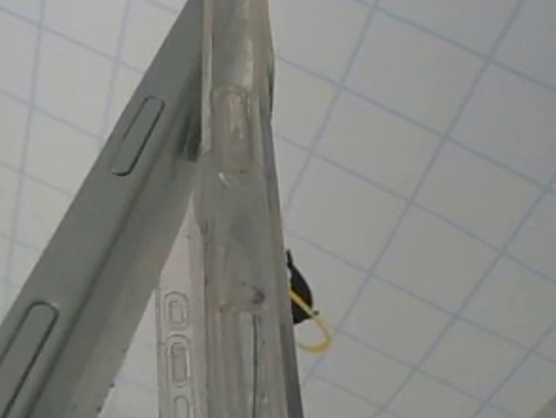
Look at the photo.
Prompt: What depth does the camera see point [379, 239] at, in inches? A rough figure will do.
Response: It's roughly 24in from the lens.

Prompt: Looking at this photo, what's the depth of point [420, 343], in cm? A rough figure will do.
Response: 66cm from the camera.

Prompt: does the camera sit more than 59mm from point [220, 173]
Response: Yes

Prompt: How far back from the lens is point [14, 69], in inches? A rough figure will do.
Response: Estimated at 24in.

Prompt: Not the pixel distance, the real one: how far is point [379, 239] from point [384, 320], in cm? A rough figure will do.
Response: About 9cm apart.

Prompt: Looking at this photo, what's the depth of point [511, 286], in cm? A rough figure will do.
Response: 59cm.

